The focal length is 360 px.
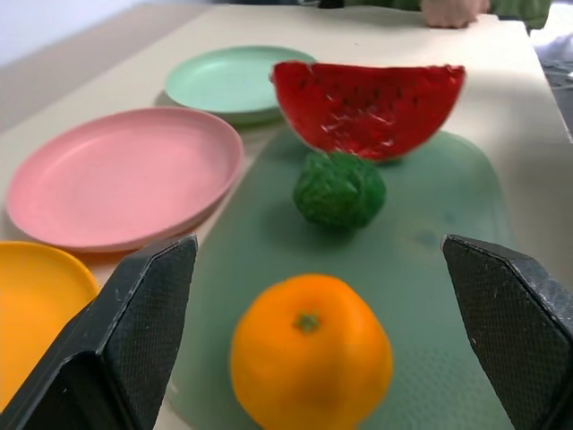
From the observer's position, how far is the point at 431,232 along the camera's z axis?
0.26 m

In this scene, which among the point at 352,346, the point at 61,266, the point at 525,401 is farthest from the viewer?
the point at 61,266

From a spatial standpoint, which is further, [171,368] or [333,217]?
[333,217]

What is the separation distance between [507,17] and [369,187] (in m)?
0.65

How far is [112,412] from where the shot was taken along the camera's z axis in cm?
6.0

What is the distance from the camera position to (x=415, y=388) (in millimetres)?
178

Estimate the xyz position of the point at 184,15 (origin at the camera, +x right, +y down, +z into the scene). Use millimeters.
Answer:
(-218, -429, 743)

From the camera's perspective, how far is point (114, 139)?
362 millimetres

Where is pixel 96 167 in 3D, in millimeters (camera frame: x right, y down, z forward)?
(-181, -46, 333)

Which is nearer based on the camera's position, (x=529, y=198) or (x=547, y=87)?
(x=529, y=198)

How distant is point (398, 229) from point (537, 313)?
0.653 ft

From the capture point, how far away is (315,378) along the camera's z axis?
135mm

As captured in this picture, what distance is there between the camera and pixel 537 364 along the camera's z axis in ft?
0.21

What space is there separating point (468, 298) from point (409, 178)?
0.23 metres

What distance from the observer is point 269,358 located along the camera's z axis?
5.60 inches

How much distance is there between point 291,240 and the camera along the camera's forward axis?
256 mm

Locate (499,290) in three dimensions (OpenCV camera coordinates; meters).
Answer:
(0.045, 0.016, 0.074)

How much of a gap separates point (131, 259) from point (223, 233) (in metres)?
0.19

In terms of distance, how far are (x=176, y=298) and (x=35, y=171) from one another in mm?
310

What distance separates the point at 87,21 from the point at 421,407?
871mm

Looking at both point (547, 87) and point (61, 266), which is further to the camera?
point (547, 87)

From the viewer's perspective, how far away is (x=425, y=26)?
0.62 metres

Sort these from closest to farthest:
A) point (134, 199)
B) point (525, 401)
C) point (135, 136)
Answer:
point (525, 401) → point (134, 199) → point (135, 136)
